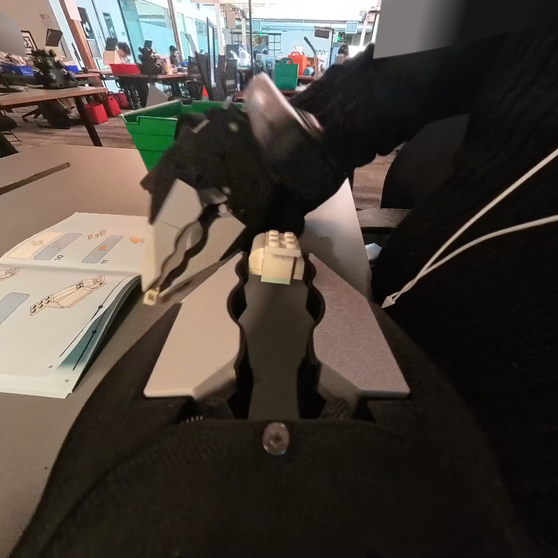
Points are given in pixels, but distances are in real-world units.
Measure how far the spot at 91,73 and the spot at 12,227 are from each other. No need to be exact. About 5.76 meters, straight-line.
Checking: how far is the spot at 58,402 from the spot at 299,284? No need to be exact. Approximately 0.21 meters.
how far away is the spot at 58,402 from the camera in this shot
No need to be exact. Roughly 0.16 meters.
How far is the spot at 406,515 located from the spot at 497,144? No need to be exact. About 0.20 meters.
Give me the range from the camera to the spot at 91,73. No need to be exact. The camera is 3.98 meters from the spot at 91,73.
